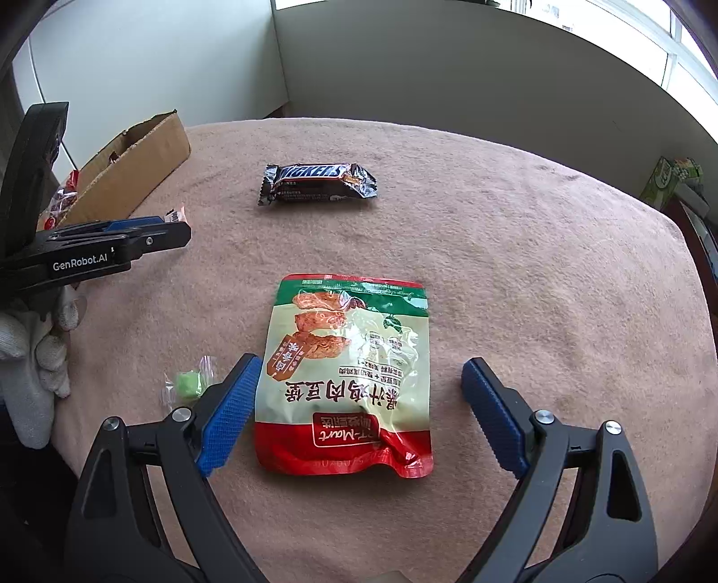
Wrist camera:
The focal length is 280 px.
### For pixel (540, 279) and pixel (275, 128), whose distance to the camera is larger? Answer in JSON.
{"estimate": "pixel (275, 128)"}

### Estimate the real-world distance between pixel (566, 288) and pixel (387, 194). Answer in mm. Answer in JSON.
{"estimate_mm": 138}

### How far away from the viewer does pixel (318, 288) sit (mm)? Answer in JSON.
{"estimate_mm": 135}

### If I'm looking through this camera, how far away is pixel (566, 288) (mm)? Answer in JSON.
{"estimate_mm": 137}

